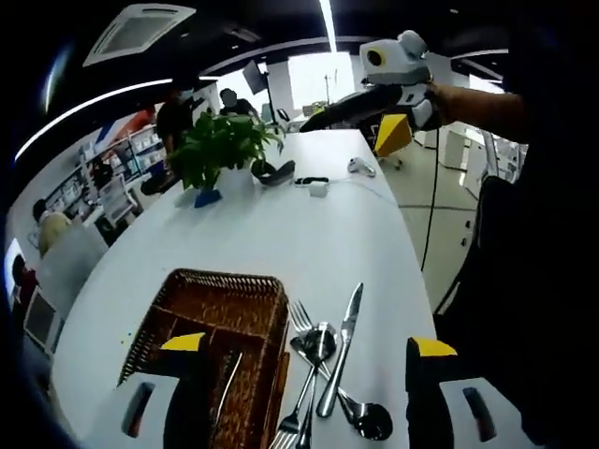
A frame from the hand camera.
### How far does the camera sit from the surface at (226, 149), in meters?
Estimated at 0.506 m.

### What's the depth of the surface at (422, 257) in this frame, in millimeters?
Around 1281 mm.

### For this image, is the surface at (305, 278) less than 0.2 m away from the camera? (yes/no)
no

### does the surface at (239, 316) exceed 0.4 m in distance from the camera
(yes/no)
no

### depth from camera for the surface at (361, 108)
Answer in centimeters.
Roughly 21.4 cm.

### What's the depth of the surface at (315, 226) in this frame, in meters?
Depth: 0.475 m.

